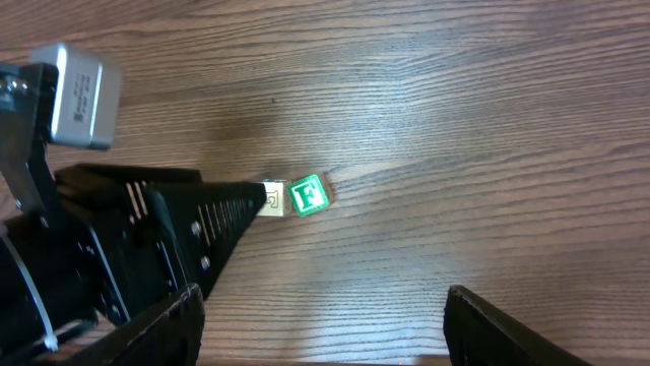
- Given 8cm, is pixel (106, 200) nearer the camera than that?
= no
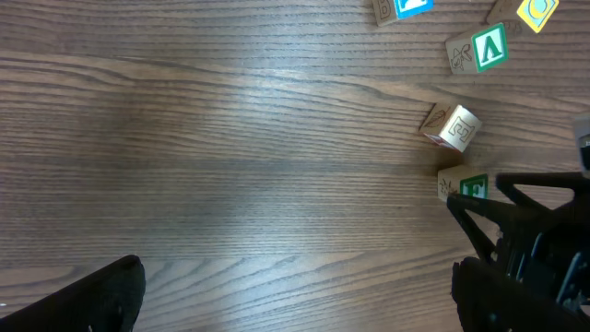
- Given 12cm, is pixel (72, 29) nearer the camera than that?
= no
